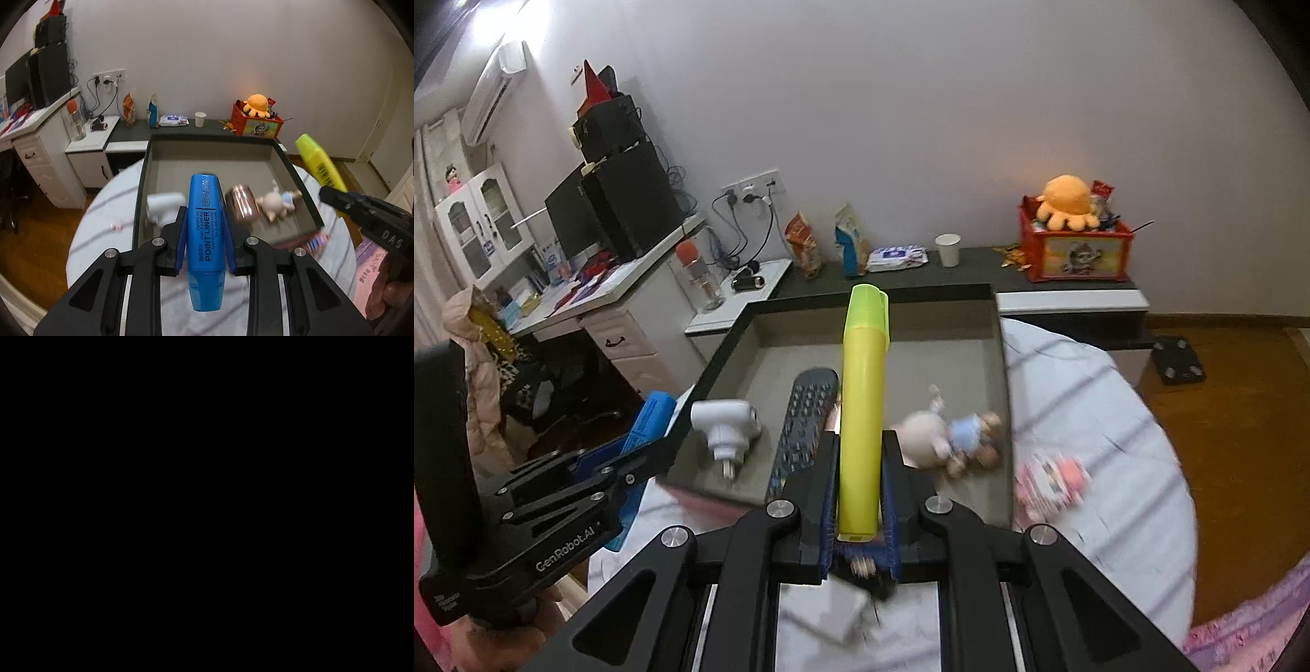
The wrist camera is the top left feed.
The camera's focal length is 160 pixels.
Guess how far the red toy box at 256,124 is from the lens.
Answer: It's roughly 38.2 inches from the lens.
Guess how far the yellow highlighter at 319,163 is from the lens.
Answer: It's roughly 5.0 inches from the lens.
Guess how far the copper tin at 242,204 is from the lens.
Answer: It's roughly 8.8 inches from the lens.
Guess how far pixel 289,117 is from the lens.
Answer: It's roughly 48.2 inches from the lens.
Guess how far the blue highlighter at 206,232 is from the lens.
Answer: It's roughly 3.8 inches from the lens.
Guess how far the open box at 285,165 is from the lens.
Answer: It's roughly 11.7 inches from the lens.
